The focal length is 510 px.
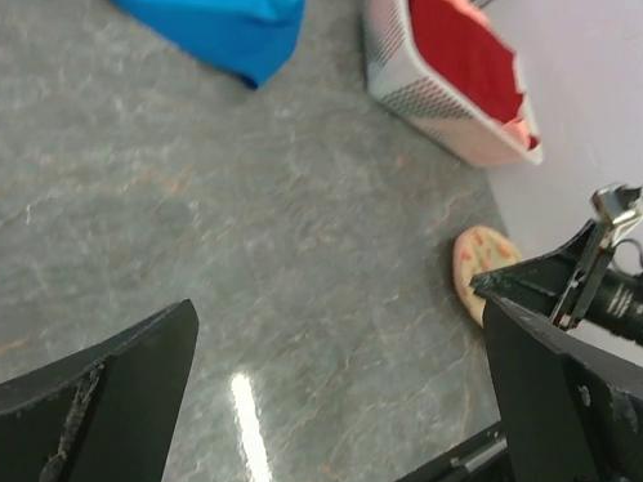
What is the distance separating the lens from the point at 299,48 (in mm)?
636

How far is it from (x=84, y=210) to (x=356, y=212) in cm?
30.8

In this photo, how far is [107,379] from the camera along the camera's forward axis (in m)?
0.095

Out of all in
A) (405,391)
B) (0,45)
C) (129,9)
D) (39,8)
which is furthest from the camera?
(405,391)

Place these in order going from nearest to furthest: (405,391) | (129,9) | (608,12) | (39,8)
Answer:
(39,8), (129,9), (405,391), (608,12)

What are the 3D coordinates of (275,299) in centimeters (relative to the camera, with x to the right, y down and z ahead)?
(-4.2, 5.4, 46.5)

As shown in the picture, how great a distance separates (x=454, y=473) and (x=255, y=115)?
443 mm

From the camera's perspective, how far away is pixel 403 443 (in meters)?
0.508

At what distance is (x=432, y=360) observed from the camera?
1.941 feet

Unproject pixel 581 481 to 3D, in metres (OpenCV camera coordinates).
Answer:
(0.046, 0.043, 0.086)

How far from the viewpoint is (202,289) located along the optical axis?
0.418m

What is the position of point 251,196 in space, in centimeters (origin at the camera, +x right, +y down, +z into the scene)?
(-6.7, -4.3, 49.2)

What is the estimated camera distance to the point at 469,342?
0.661m

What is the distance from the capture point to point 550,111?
858mm

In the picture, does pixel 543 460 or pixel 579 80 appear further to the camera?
pixel 579 80

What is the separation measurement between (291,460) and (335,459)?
0.162 ft

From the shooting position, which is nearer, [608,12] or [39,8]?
[39,8]

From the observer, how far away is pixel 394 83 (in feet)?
2.180

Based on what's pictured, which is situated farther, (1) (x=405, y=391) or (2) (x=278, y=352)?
(1) (x=405, y=391)

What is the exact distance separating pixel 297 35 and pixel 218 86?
0.486 feet

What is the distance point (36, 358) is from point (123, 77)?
24.6 cm

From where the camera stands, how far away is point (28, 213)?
1.143ft

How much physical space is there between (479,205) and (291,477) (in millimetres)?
567
